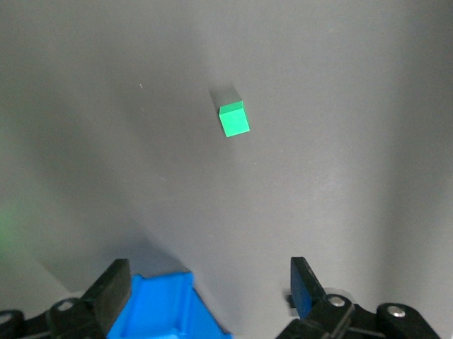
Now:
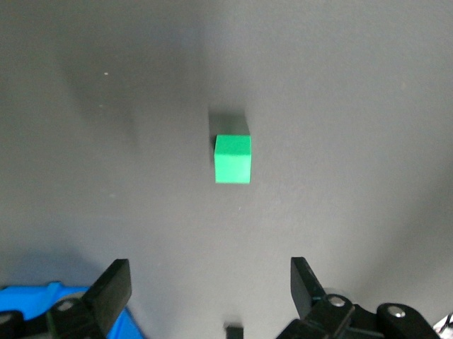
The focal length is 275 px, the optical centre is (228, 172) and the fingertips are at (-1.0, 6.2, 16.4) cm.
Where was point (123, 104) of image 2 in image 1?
[155, 103]
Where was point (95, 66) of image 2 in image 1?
[133, 82]
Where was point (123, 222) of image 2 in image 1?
[175, 201]
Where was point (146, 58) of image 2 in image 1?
[161, 68]
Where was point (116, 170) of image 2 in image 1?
[160, 155]
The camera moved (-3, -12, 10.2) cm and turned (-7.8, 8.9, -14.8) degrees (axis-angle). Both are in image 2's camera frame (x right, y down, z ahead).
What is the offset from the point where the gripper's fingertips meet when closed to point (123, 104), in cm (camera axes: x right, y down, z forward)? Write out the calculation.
Same point in image 1: (155, 103)
Lens distortion: small
With the camera's turn undone = (155, 103) rotated by (7.8, -8.9, 14.8) degrees = (130, 33)
Disparity in y = 33 − 104 = -71 px
Pixels from centre = 33 − 172 = -139 px
Depth = (focal length × move down − pixels from centre × move ahead) ÷ disparity = (275 × (-12) − (-139) × 10.2) ÷ (-71) = (-3300 − (-1417.8)) ÷ (-71) = -1882.2 ÷ (-71) = 26.5 cm
Right of the camera = (x − centre x) × depth ÷ focal length = (123 − 228) × 26.5 ÷ 275 = -10.1 cm
Down from the camera = (y − centre y) × depth ÷ focal length = (104 − 172) × 26.5 ÷ 275 = -6.6 cm
Offset = (right, down, depth) − fingertips = (-10.1, -6.6, 26.5) − (-1.0, 6.2, 16.4) = (-9.1, -12.8, 10.1) cm
Between the fingers? no
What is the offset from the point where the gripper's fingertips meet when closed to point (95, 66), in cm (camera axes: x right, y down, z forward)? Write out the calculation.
Same point in image 1: (133, 82)
Lens distortion: small
With the camera's turn undone = (133, 82) rotated by (7.8, -8.9, 14.8) degrees = (110, 0)
Disparity in y = 0 − 66 = -66 px
Pixels from centre = 0 − 172 = -172 px
Depth = (focal length × move down − pixels from centre × move ahead) ÷ disparity = (275 × (-12) − (-172) × 10.2) ÷ (-66) = (-3300 − (-1754.4)) ÷ (-66) = -1545.6 ÷ (-66) = 23.4 cm
Right of the camera ≈ -11.5 cm
Down from the camera ≈ -9.2 cm
Offset = (right, down, depth) − fingertips = (-11.5, -9.2, 23.4) − (-1.0, 6.2, 16.4) = (-10.5, -15.4, 7.0) cm
Between the fingers? no
